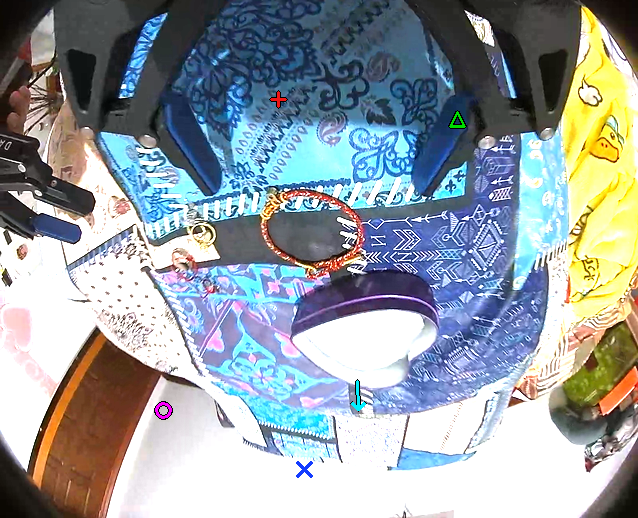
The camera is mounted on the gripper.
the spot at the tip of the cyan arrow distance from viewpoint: 239 millimeters
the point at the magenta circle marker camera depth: 1488 millimeters
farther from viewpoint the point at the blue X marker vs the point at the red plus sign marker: the point at the blue X marker
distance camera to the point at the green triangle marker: 60 millimeters
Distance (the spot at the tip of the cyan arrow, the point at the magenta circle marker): 2143 millimeters
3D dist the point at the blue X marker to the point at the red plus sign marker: 1562 millimeters
